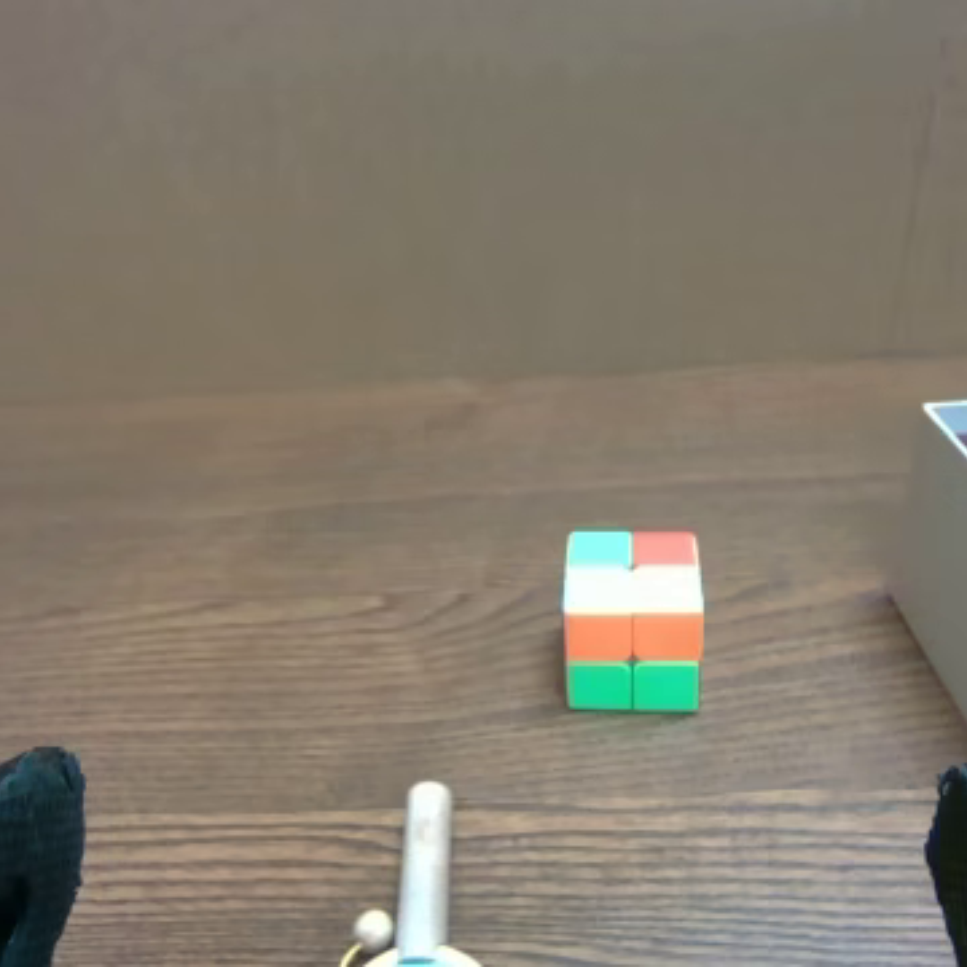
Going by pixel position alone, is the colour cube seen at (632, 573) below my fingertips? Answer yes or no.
No.
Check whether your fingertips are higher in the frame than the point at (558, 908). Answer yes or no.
Yes.
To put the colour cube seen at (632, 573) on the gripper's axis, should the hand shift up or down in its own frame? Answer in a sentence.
The gripper should go down.
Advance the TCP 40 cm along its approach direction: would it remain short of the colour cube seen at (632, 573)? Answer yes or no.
No.
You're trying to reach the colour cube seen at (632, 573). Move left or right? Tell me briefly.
Looks like right.
